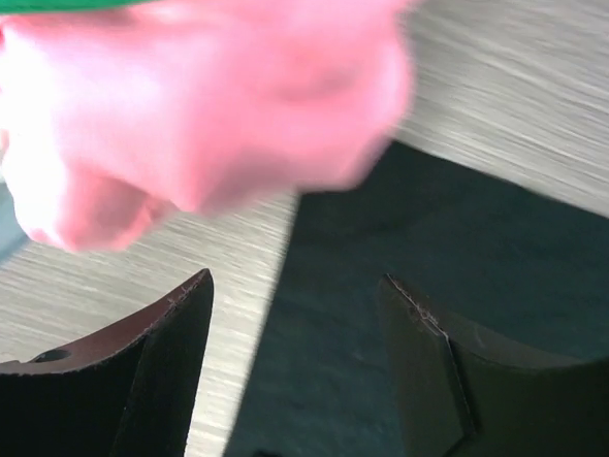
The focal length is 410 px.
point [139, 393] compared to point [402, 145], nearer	Point [139, 393]
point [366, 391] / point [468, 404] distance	0.19 meters
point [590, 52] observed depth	0.18 meters
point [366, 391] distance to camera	0.25 meters
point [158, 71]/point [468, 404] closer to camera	Point [468, 404]
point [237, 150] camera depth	0.11 meters
